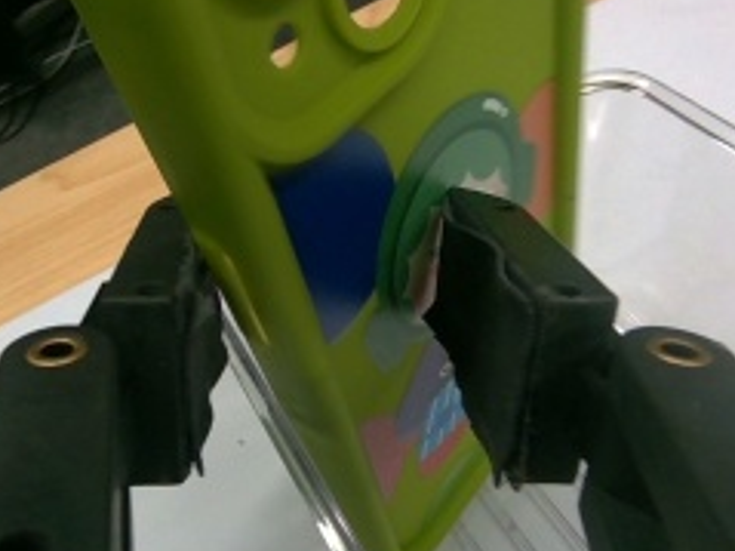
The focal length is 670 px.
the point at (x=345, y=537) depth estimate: 16.0 centimetres.
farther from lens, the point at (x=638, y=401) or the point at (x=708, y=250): The point at (x=708, y=250).
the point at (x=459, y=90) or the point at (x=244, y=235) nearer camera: The point at (x=244, y=235).
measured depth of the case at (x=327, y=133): 8.6 centimetres.
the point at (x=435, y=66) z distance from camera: 9.9 centimetres.
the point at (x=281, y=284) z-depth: 8.8 centimetres.
